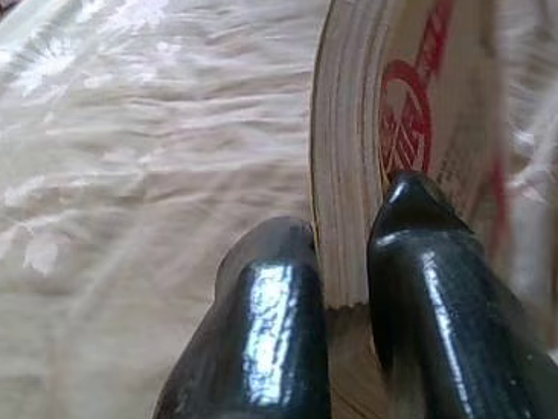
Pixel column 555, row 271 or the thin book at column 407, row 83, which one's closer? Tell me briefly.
The thin book at column 407, row 83 is closer to the camera.
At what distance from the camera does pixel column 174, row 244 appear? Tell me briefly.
Its depth is about 15.2 inches.
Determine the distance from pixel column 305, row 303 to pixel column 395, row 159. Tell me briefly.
I'd say 1.6 inches.
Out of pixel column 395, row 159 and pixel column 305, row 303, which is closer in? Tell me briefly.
Pixel column 305, row 303.
